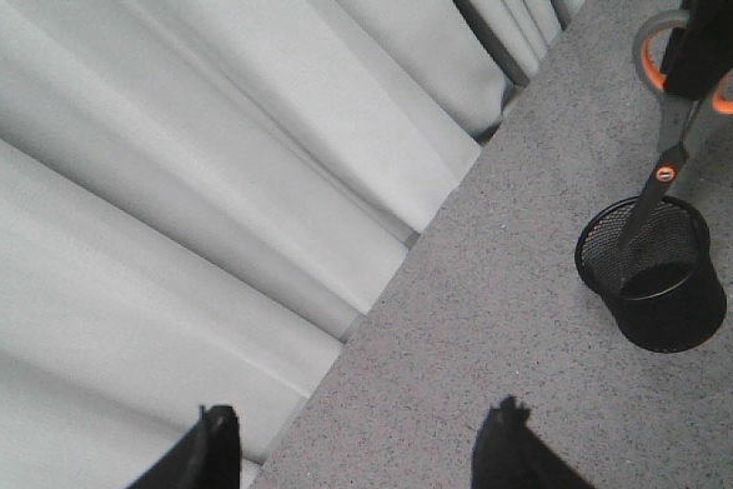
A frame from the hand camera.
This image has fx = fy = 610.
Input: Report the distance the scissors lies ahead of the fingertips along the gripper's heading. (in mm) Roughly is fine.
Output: 271
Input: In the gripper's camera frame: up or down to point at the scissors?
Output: up
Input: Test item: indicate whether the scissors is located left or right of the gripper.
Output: right
